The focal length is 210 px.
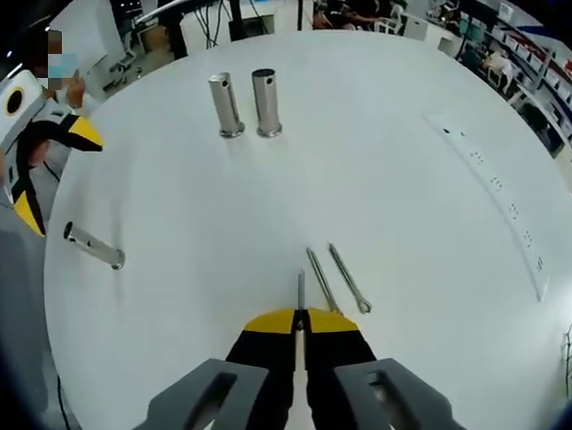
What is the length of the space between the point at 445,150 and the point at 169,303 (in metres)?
0.309

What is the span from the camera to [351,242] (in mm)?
143

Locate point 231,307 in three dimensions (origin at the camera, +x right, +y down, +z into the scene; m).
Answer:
(-0.036, 0.060, 0.126)

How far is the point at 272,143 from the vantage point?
19.1 cm

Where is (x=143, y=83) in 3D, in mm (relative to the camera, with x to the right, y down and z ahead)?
(-321, -293, 324)

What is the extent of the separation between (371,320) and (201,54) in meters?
0.567

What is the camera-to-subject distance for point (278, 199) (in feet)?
0.531

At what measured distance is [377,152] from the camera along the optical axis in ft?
0.601

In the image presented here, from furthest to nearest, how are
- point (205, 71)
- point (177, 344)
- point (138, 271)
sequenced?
1. point (205, 71)
2. point (138, 271)
3. point (177, 344)

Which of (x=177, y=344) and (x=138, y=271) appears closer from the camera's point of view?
(x=177, y=344)

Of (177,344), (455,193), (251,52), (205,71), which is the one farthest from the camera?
(251,52)

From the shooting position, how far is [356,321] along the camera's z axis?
118 millimetres

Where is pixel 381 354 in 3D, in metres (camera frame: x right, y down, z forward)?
(0.061, 0.090, 0.105)

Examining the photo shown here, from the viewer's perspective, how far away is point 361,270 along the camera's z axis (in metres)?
0.134

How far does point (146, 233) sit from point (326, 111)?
22.0cm

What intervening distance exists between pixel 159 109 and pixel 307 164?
248mm

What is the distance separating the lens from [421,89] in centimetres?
25.7

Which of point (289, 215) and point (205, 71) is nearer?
point (289, 215)

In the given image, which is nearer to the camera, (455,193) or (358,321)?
(358,321)

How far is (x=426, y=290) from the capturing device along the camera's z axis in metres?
0.122

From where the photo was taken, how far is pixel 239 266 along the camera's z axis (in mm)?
139

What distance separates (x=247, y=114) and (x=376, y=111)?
153 millimetres

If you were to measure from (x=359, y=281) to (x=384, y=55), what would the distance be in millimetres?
475
